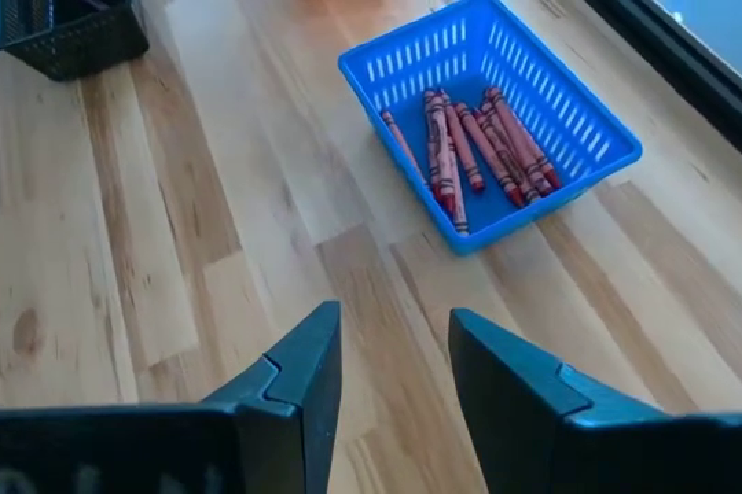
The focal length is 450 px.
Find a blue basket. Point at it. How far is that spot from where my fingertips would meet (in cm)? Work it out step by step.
Where the fingertips would meet: at (408, 323), depth: about 10.9 cm
Blue basket: at (463, 50), depth: about 31.4 cm
Forward = object depth - fingertip depth = 31.4 - 10.9 = 20.5 cm
Right of the fingertips: about 5.9 cm
Down from the fingertips: about -15.8 cm
Distance = sqrt(forward^2 + right^2 + down^2) = sqrt(20.5^2 + 5.9^2 + (-15.8)^2) = 26.5 cm
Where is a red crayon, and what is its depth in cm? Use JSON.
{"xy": [500, 172], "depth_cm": 28.9}
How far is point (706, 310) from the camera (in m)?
0.249
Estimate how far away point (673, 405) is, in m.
0.232
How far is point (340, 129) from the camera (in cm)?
33.1
